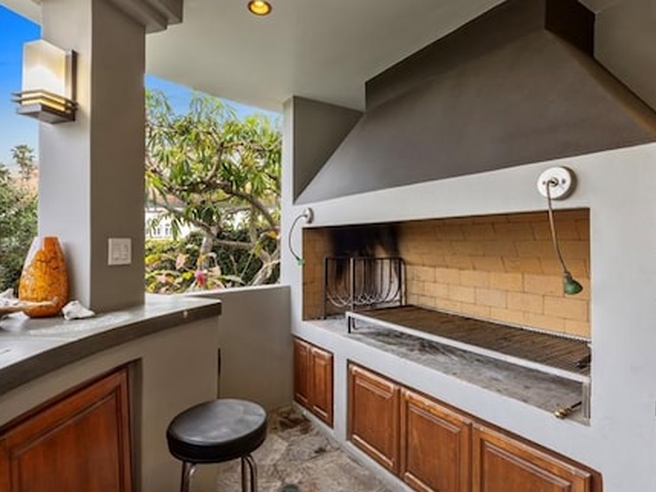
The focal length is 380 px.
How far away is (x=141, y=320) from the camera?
151 cm

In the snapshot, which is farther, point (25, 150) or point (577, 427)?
point (25, 150)

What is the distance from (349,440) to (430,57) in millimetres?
2461

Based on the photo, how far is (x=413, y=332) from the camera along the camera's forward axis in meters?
2.12

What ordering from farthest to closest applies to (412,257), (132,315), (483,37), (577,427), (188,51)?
(412,257) > (188,51) > (483,37) > (132,315) > (577,427)

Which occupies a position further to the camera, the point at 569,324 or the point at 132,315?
the point at 569,324

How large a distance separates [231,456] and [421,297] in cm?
199

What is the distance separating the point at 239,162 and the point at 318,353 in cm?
217

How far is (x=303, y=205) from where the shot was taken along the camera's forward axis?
9.82ft

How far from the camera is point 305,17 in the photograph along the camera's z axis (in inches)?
84.1

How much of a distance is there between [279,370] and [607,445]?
2.31 metres

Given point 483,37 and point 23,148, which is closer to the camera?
point 483,37

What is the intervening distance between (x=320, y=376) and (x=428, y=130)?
1.83 meters

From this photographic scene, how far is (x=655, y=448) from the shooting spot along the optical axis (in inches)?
46.3

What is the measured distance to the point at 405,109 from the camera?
2.39 m

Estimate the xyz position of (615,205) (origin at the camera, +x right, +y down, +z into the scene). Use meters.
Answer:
(0.97, -0.14, 1.27)

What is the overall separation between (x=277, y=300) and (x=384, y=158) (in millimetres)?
1488

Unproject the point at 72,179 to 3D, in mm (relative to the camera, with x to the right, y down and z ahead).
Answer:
(-1125, -295, 1712)

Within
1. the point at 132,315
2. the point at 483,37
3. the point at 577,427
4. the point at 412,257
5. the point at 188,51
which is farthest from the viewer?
the point at 412,257

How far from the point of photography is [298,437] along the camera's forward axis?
8.94ft

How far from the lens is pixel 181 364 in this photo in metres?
1.77

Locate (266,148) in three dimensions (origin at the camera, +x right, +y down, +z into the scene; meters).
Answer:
(-0.64, -1.03, 4.04)

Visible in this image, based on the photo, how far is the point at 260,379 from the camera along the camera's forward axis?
3035mm
